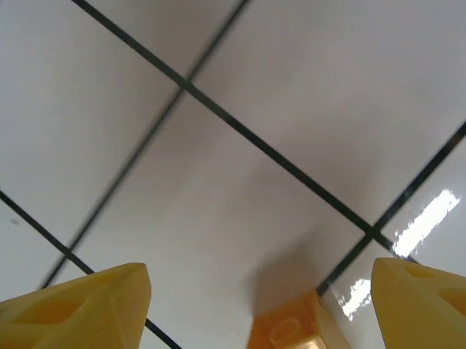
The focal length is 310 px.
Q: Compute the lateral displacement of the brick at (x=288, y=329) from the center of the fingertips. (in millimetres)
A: Lining my fingers up with the brick at (x=288, y=329) takes a sideways move of 11 millimetres right.
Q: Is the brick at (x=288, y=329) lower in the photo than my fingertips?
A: Yes.
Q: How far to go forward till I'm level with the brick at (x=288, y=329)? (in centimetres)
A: The brick at (x=288, y=329) lies ahead of the gripper tips, along the gripper axis, by 0.7 centimetres.
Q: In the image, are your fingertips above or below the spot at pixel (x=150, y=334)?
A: In the image, the fingertips are above the spot at pixel (x=150, y=334).
